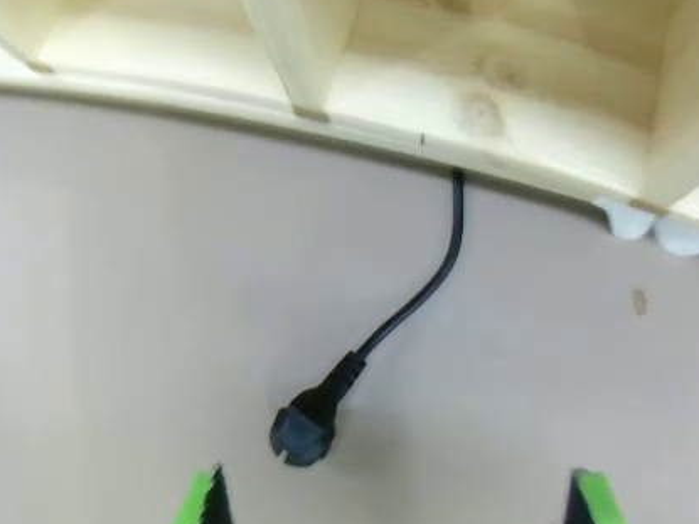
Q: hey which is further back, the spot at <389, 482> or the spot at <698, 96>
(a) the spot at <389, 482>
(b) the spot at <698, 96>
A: a
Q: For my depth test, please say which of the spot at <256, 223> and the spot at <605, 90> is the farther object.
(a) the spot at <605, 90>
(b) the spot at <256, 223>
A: b
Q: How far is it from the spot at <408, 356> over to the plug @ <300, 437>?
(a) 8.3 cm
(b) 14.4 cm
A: a
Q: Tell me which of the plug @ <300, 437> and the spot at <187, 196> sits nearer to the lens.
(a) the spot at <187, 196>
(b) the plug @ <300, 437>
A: b
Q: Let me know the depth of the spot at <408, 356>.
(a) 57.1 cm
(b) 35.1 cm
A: b
